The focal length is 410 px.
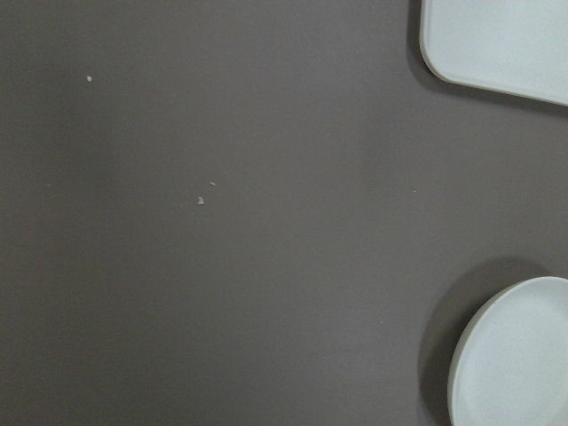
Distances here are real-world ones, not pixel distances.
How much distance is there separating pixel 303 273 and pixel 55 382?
0.632 ft

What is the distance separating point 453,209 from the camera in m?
0.377

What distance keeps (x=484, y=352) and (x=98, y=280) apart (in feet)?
1.131

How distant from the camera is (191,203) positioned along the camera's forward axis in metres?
0.305

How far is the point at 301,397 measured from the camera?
34.0 centimetres

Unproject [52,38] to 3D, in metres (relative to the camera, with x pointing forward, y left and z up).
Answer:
(0.272, 0.153, 0.117)

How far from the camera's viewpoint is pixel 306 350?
1.113 feet

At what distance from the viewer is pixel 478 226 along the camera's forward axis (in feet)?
1.269

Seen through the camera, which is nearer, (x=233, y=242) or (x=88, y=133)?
(x=88, y=133)

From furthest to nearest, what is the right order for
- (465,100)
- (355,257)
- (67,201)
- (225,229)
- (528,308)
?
(528,308), (465,100), (355,257), (225,229), (67,201)

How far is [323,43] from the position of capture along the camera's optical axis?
13.00 inches

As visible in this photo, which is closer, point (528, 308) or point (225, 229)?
point (225, 229)

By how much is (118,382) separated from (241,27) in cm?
27.5

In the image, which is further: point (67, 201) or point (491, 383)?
point (491, 383)

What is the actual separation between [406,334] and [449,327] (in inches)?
1.82

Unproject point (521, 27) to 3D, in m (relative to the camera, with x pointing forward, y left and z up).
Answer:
(0.380, -0.219, 0.175)

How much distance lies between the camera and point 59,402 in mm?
284

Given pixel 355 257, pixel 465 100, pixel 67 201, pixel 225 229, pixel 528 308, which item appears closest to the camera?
pixel 67 201

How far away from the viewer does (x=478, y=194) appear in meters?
0.385

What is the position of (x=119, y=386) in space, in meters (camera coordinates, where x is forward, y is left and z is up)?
(0.296, 0.118, -0.123)

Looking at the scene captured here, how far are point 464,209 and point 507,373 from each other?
168mm

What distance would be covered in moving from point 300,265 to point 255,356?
80mm

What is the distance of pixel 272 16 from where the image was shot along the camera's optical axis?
0.316 meters
